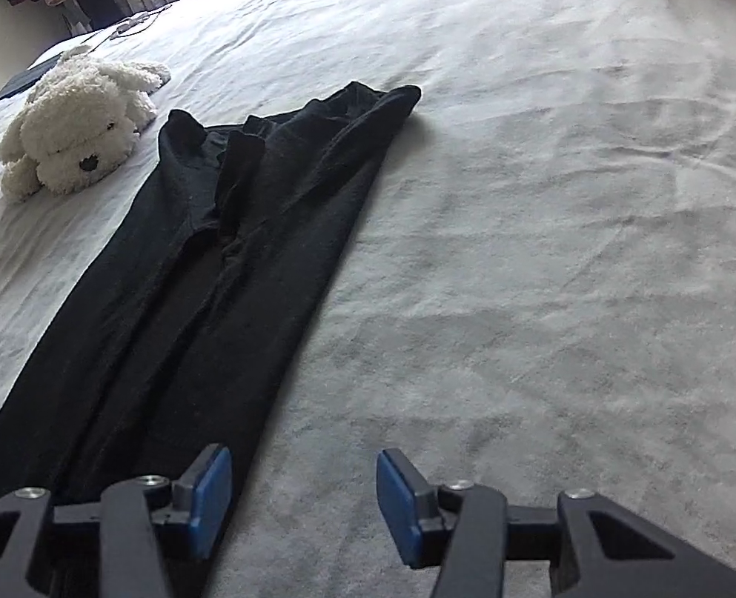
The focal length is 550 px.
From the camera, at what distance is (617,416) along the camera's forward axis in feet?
0.635

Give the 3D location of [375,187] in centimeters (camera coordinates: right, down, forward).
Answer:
(0.5, -7.1, 35.0)

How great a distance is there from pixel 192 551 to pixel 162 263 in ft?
0.942

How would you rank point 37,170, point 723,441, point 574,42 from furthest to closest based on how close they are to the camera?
point 37,170
point 574,42
point 723,441

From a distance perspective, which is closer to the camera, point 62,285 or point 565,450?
point 565,450

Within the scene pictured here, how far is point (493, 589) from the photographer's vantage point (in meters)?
0.062

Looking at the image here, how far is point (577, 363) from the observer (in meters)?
0.217

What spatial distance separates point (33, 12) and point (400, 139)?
8.560 ft

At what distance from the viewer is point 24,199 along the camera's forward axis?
555mm

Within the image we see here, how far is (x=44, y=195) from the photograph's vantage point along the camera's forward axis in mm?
540

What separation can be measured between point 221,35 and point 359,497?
82.2 cm

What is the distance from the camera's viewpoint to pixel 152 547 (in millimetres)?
70

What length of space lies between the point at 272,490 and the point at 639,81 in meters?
0.375

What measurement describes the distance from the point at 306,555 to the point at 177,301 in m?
0.186

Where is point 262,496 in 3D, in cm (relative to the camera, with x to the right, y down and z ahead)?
(-4.1, 7.9, 21.0)

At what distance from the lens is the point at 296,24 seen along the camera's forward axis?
0.708 meters

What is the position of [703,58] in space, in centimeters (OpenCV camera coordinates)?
(28.2, -19.7, 36.1)

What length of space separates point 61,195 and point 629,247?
54.0 cm

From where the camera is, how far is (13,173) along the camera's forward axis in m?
0.534

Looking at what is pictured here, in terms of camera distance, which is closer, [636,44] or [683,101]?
[683,101]

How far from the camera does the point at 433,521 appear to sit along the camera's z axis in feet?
0.316

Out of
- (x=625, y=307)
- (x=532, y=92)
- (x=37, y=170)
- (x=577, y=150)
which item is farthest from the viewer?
(x=37, y=170)

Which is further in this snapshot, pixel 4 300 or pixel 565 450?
pixel 4 300
